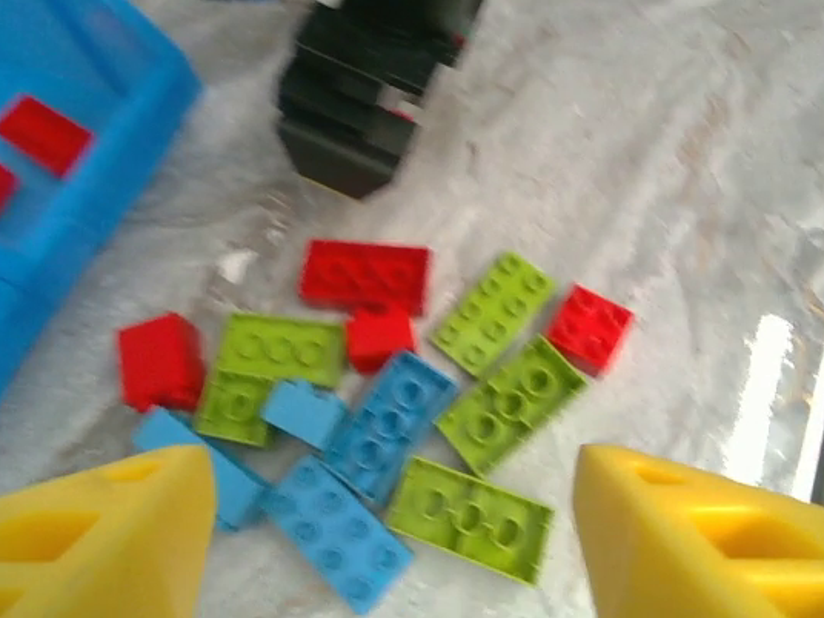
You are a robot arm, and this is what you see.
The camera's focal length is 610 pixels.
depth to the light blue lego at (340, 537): 255 mm
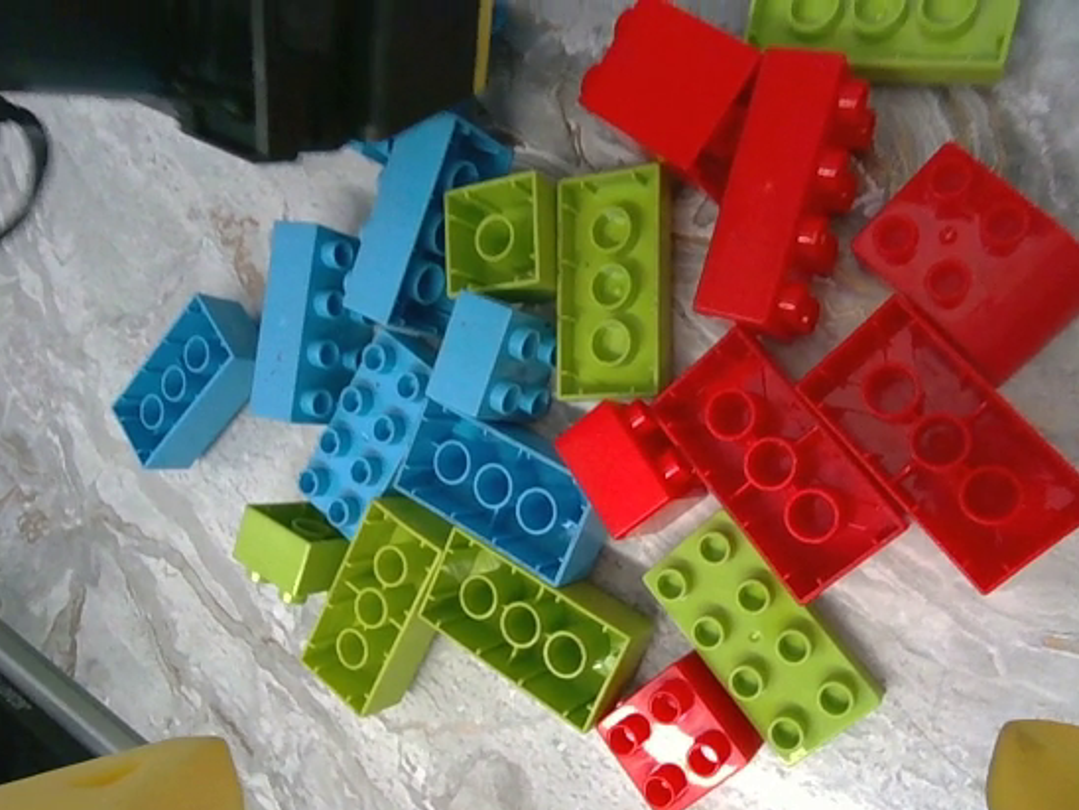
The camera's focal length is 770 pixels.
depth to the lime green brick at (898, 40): 189 mm
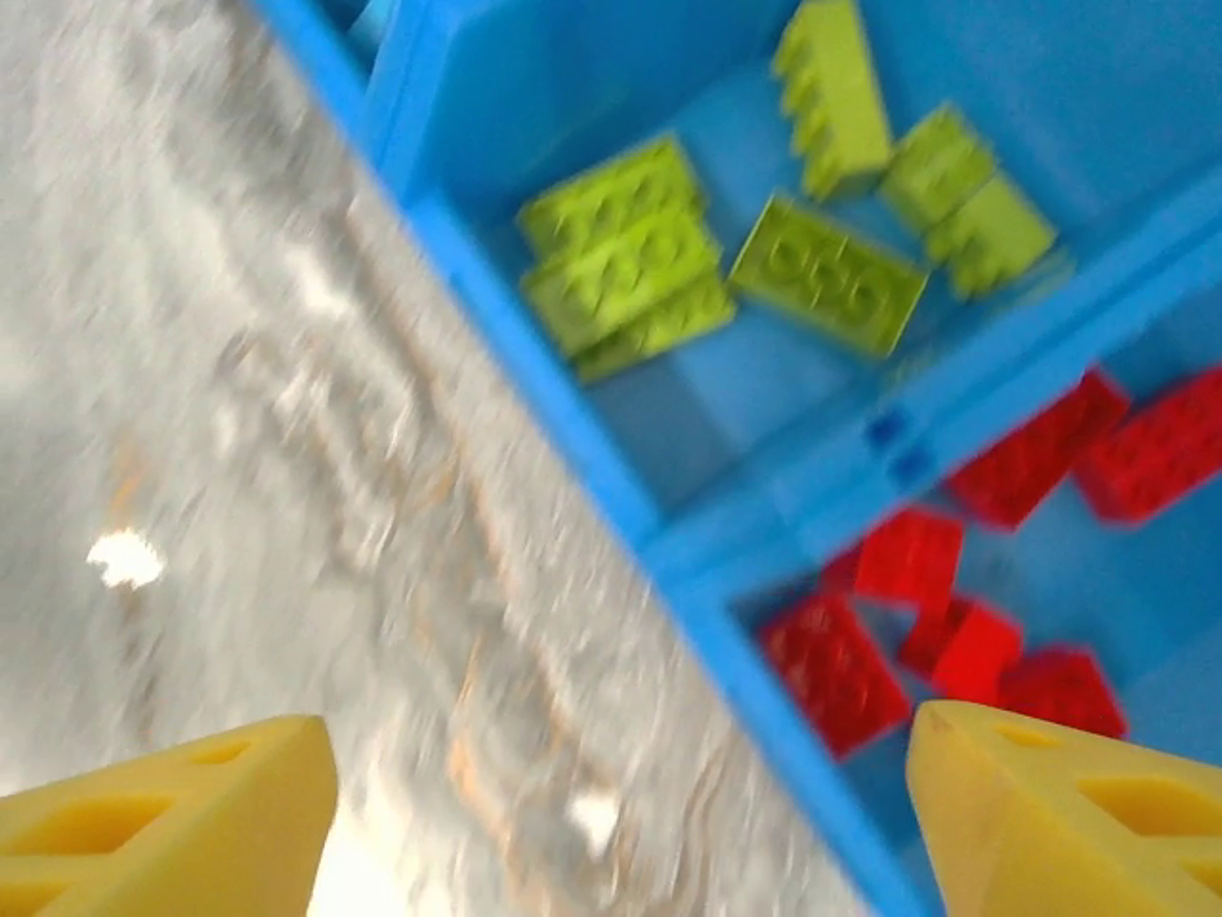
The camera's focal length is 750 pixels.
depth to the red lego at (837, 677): 255 mm
